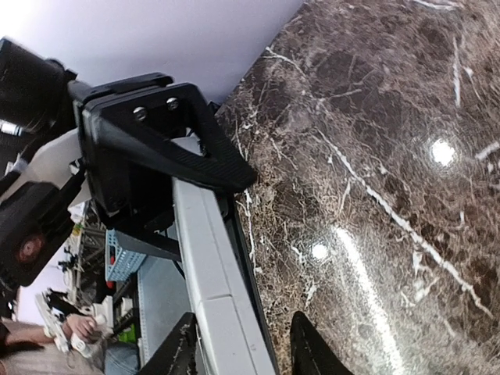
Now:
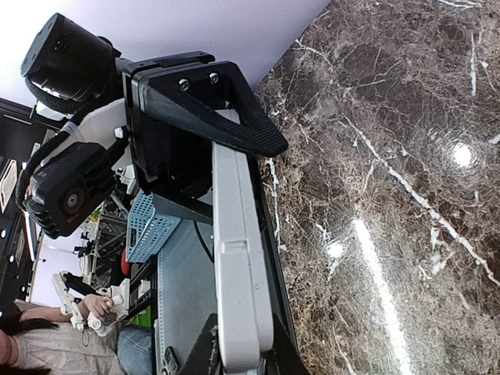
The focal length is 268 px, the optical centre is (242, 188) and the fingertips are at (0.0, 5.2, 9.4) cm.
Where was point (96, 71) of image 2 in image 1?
[47, 100]
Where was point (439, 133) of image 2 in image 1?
[420, 148]
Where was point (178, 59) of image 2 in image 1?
[134, 83]
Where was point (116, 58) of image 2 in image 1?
[69, 82]
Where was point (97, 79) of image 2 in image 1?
[49, 107]
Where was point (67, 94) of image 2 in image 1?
[20, 125]
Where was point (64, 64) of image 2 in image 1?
[14, 93]
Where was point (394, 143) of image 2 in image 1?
[371, 159]
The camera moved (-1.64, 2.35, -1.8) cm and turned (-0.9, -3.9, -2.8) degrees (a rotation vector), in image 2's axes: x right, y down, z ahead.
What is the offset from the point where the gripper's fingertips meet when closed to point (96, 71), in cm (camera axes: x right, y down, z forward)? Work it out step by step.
Same point in image 1: (47, 100)
Lens distortion: too large to triangulate
Estimated depth ≈ 17.1 cm
Right of the camera ≈ -11.2 cm
Down from the camera ≈ -8.9 cm
From the fingertips = (right, down, depth) - fingertips = (-11.2, -8.9, 17.1) - (0.0, 5.2, 9.4) = (-11.2, -14.1, 7.7) cm
Would the fingertips close on that exact spot? no
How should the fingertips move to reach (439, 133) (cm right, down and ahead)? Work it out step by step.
Same point in image 1: (420, 148)
Lens distortion: too large to triangulate
Estimated depth ≈ 21.9 cm
Right of the camera ≈ 20.1 cm
Down from the camera ≈ -5.6 cm
From the fingertips = (right, down, depth) - fingertips = (20.1, -5.6, 21.9) - (0.0, 5.2, 9.4) = (20.1, -10.8, 12.5) cm
Would the fingertips close on that exact spot? no
